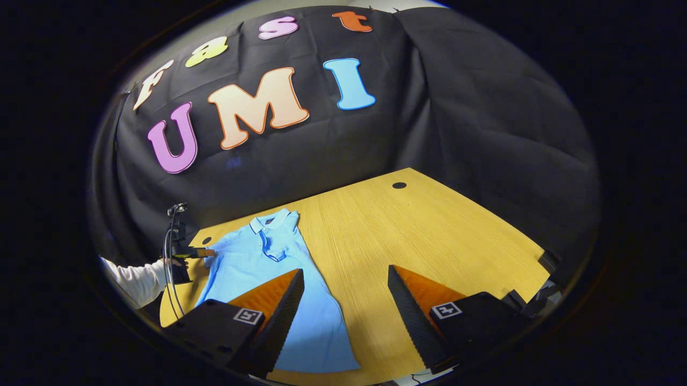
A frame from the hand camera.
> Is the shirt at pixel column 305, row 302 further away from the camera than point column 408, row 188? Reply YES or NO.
NO
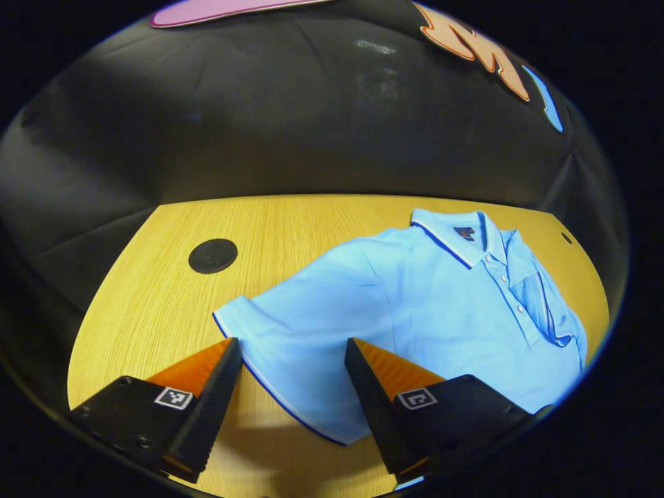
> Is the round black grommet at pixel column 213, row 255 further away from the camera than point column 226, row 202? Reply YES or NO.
NO
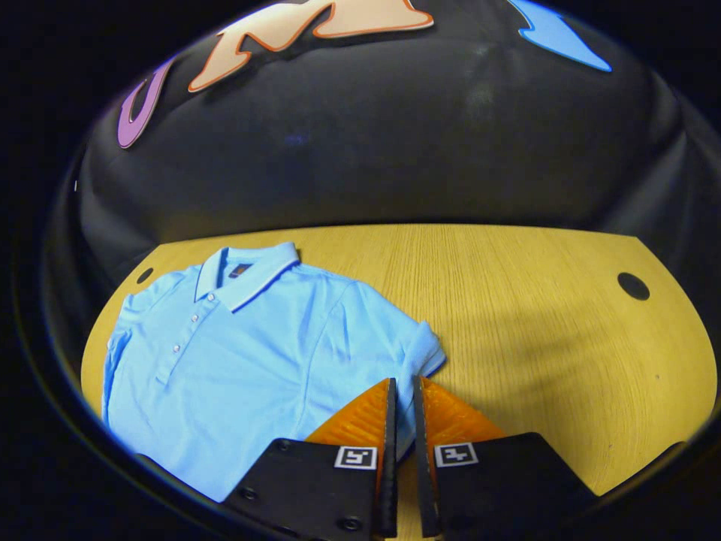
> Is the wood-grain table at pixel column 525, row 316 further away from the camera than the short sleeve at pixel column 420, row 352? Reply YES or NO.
YES
